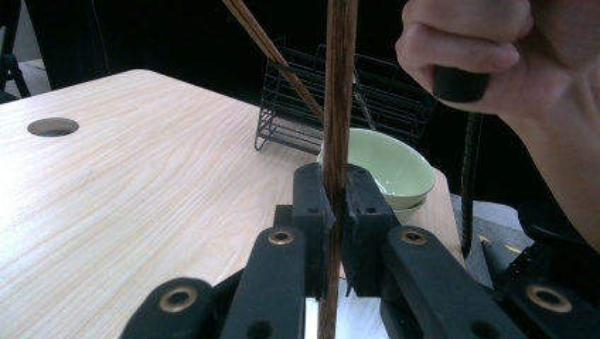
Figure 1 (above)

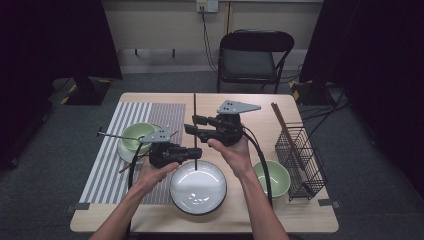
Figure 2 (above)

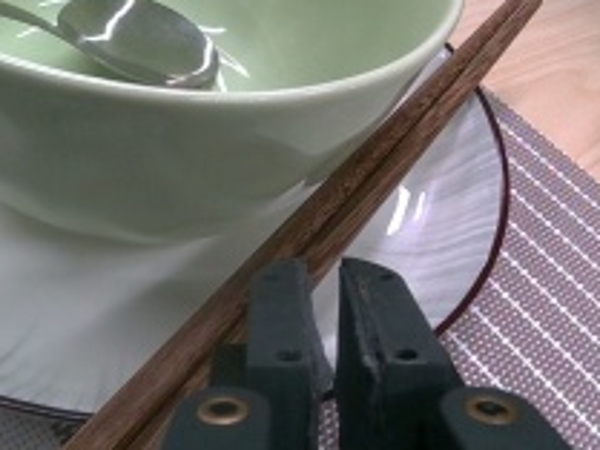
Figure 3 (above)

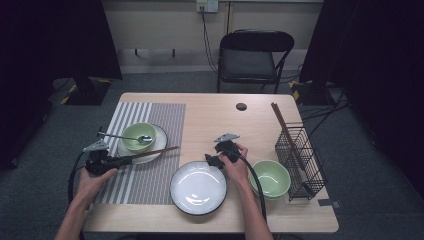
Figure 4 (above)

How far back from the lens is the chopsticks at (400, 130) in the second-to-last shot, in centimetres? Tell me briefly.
Close to 15.5 cm.
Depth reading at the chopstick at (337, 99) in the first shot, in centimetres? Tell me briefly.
Roughly 8.8 cm.
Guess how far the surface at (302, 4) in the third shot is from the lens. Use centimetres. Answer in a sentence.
Its depth is about 17.4 cm.
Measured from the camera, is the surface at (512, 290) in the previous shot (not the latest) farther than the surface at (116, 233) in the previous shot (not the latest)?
yes
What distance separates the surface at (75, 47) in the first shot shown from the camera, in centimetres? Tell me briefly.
About 123.8 cm from the camera.
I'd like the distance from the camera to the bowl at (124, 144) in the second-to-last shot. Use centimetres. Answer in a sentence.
The bowl at (124, 144) in the second-to-last shot sits about 9.1 cm away.
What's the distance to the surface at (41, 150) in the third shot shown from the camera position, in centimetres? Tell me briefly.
Around 9.4 cm.
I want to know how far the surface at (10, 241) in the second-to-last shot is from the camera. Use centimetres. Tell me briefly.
About 13.8 cm from the camera.
